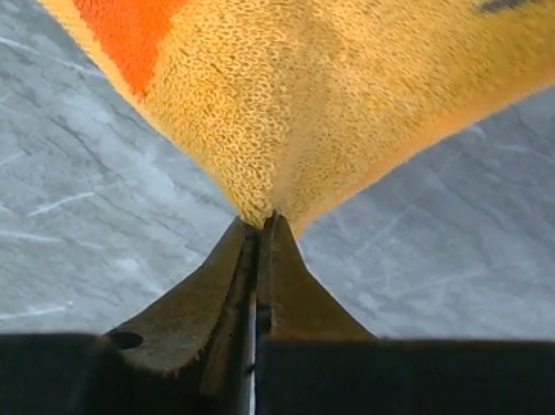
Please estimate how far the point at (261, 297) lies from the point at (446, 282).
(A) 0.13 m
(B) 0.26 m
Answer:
A
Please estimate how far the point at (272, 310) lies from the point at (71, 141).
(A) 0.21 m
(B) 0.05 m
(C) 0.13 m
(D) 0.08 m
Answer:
C
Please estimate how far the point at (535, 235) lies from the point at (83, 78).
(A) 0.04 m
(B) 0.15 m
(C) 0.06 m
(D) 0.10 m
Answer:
B
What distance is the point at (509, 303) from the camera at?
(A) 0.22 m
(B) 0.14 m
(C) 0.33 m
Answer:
A
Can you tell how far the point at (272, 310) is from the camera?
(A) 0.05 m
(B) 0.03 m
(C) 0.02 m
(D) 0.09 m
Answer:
D
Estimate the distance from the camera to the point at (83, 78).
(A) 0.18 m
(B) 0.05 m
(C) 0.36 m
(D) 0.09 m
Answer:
A
